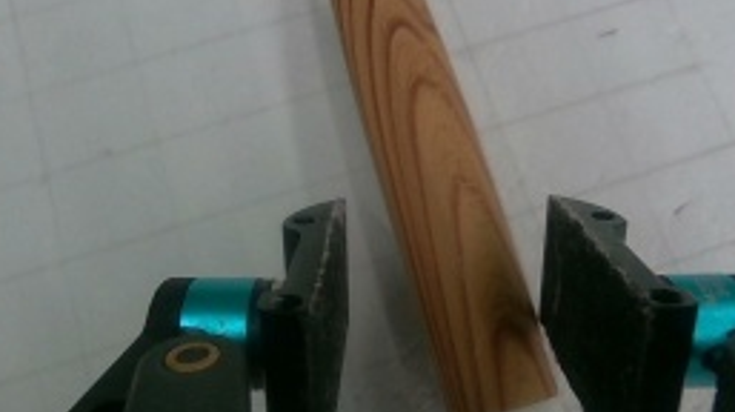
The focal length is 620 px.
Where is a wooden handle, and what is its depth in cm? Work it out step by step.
Pixel: (444, 207)
Edge pixels: (376, 159), (472, 130)
Span in the image = sqrt((472 - 376)^2 + (159 - 130)^2) = 100 px
Real span: about 1.5 cm
Distance from the camera = focal length * real span / span in the image = 620 * 1.5 / 100 = 9.3 cm
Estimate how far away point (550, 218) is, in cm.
9.6
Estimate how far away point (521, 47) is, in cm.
13.6
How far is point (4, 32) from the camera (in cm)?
13.7
